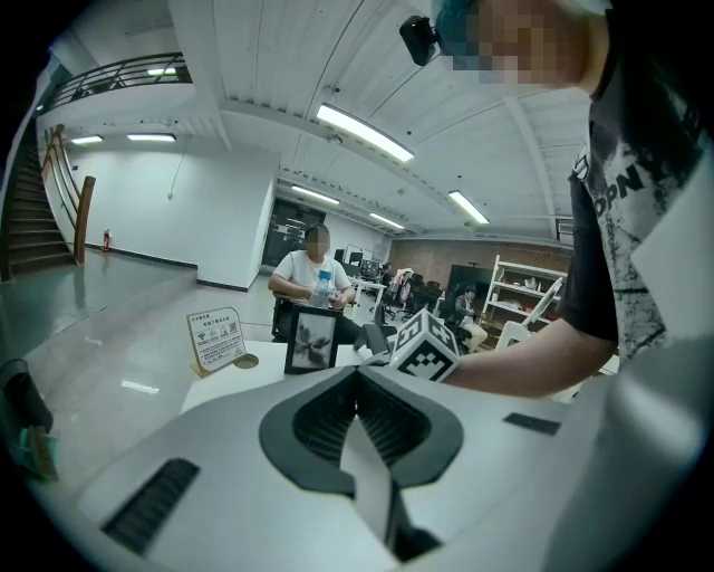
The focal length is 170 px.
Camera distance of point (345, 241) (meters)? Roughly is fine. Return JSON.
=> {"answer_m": 5.1}
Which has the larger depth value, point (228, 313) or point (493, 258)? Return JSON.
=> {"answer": "point (493, 258)"}
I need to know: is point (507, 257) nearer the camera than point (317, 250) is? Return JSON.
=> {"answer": false}
